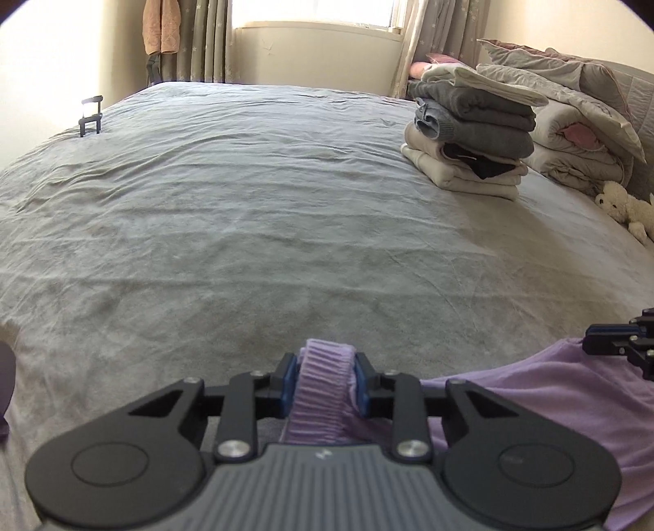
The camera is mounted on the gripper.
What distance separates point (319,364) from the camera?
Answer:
0.136 m.
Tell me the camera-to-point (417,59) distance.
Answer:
1.726 m.
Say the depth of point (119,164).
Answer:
0.379 m.
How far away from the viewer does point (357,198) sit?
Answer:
0.343 m.
